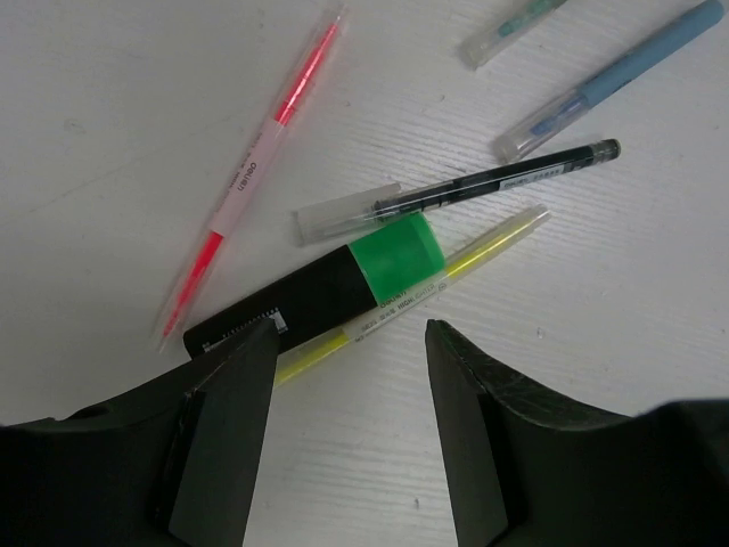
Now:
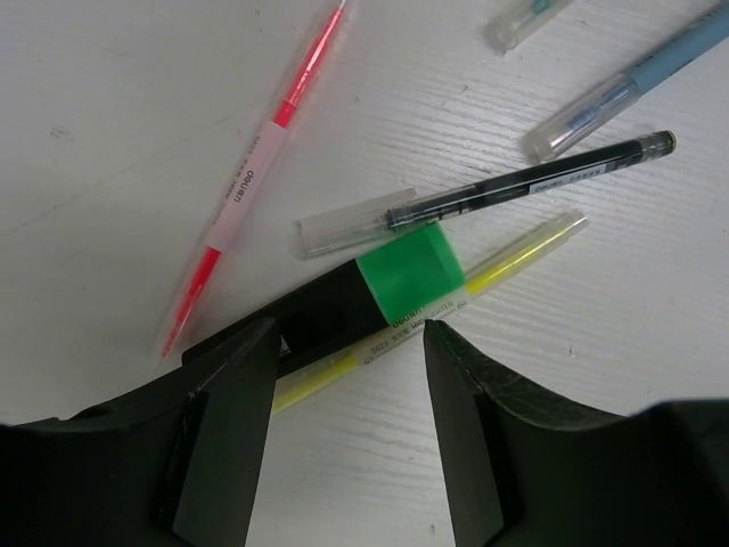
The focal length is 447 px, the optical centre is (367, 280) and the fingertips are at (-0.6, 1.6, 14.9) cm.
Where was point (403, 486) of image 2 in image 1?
[389, 462]
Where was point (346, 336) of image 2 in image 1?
[339, 316]
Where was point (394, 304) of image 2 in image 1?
[383, 286]
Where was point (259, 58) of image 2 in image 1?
[262, 64]
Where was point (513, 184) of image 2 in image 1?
[486, 180]
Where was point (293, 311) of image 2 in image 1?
[289, 294]
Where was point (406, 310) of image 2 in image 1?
[393, 292]
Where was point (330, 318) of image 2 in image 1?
[324, 299]
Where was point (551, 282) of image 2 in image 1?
[520, 269]
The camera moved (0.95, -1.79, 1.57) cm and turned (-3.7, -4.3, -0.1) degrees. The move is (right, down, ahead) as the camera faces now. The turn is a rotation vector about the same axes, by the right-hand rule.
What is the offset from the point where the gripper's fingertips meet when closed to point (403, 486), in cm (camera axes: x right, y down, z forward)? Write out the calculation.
In image 1: (389, 462)
Lens distortion: small
Without the rotation = (389, 462) rotated by (3.7, 4.3, 0.1) degrees = (422, 430)
Disparity in y = 430 - 486 = -56 px
Pixels from centre = 430 - 280 = 150 px
Depth = (focal length · move down - pixels from centre · move ahead) / disparity = (447 · (-1.79) - 150 · 1.57) / (-56) = (-800.13 - 235.5) / (-56) = -1035.63 / (-56) = 18.5 cm
Right of the camera = (x - centre x) · depth / focal length = (403 - 367) · 18.5 / 447 = 1.5 cm
Down from the camera = (y - centre y) · depth / focal length = (486 - 280) · 18.5 / 447 = 8.5 cm
Offset = (right, down, depth) - fingertips = (1.5, 8.5, 18.5) - (-0.6, 1.6, 14.9) = (2.1, 6.9, 3.6) cm
Between the fingers? no
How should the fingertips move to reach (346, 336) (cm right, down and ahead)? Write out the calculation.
In image 1: (339, 316)
Lens distortion: small
Without the rotation = (339, 316) rotated by (3.7, 4.3, 0.1) degrees = (373, 287)
Disparity in y = 287 - 336 = -49 px
Pixels from centre = 287 - 280 = 7 px
Depth = (focal length · move down - pixels from centre · move ahead) / disparity = (447 · (-1.79) - 7 · 1.57) / (-49) = (-800.13 - 10.99) / (-49) = -811.12 / (-49) = 16.6 cm
Right of the camera = (x - centre x) · depth / focal length = (346 - 367) · 16.6 / 447 = -0.8 cm
Down from the camera = (y - centre y) · depth / focal length = (336 - 280) · 16.6 / 447 = 2.1 cm
Offset = (right, down, depth) - fingertips = (-0.8, 2.1, 16.6) - (-0.6, 1.6, 14.9) = (-0.2, 0.5, 1.7) cm
Between the fingers? maybe
